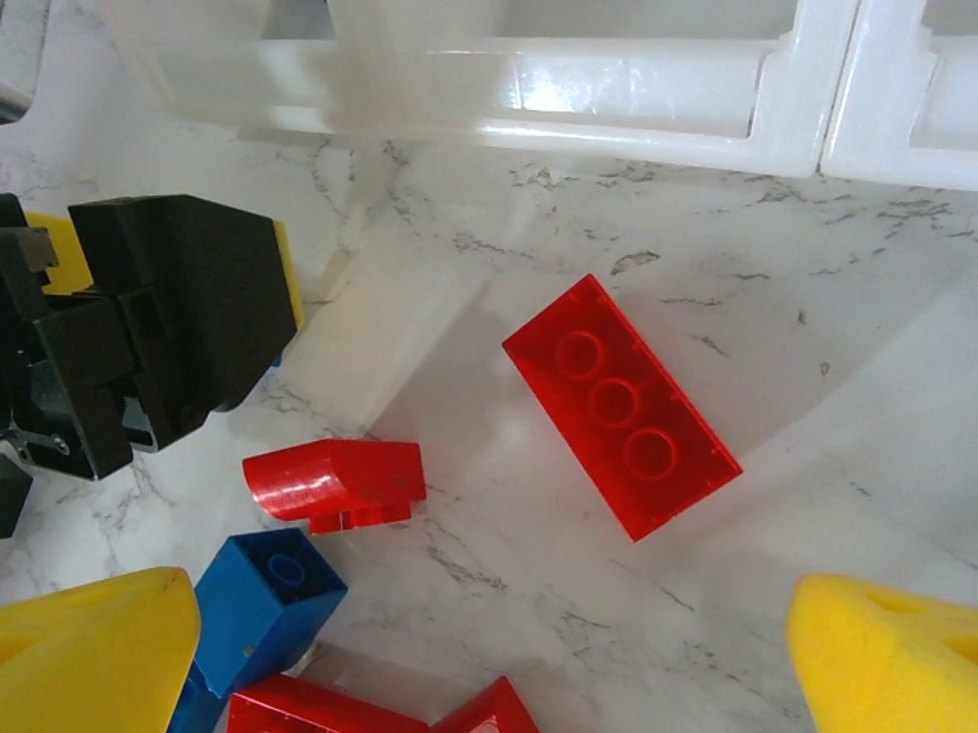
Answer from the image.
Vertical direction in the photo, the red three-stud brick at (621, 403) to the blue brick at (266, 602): down.
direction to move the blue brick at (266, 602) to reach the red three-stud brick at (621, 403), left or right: right
